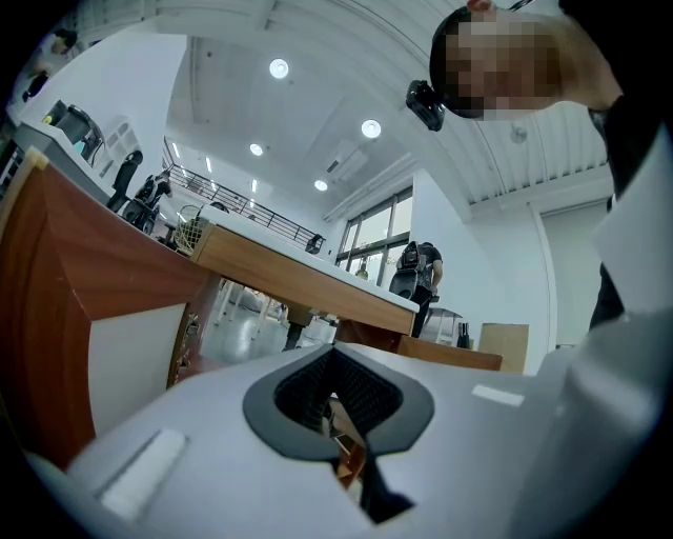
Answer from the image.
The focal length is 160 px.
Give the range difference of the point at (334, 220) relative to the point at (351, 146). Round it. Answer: by 3.2 m
